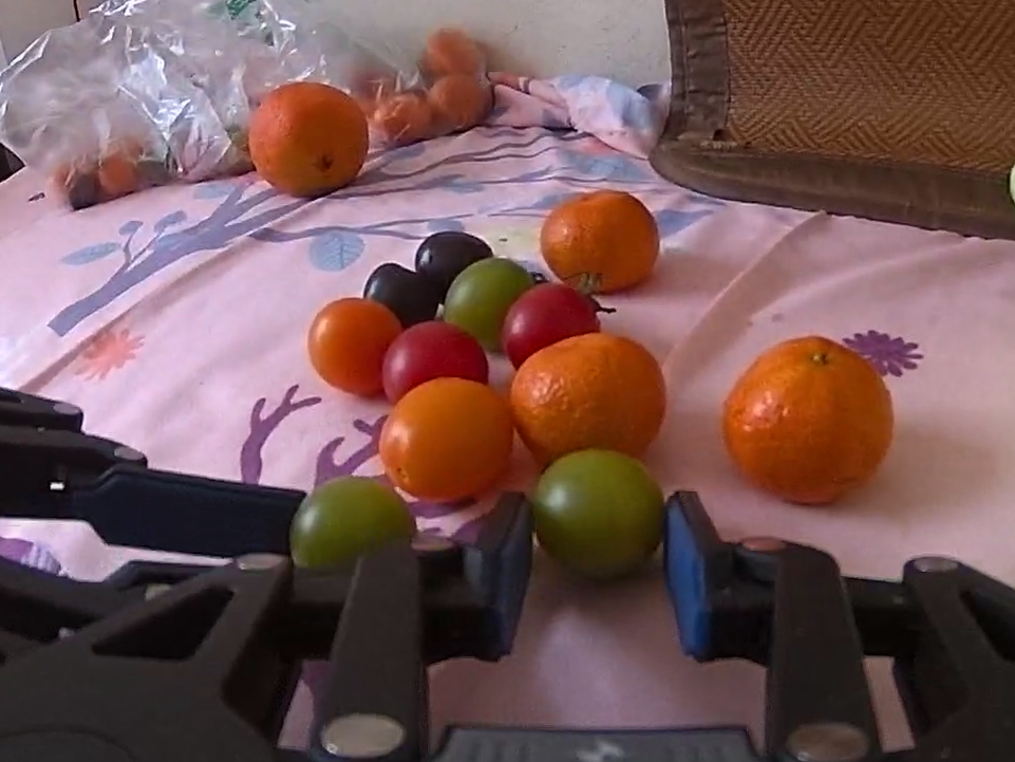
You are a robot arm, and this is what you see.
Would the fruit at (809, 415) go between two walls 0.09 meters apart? Yes.
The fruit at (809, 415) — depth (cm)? 16.8
